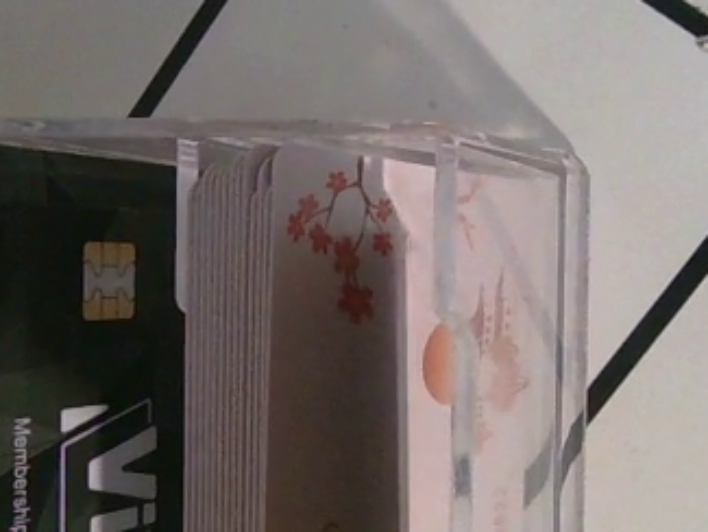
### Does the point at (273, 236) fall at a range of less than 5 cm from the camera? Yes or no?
no

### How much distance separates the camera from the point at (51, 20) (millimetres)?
about 174 mm

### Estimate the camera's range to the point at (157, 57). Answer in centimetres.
about 16.8 cm

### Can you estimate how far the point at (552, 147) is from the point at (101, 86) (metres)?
about 0.088 m

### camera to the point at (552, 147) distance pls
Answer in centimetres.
about 15.0 cm

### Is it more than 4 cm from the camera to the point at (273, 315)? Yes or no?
yes

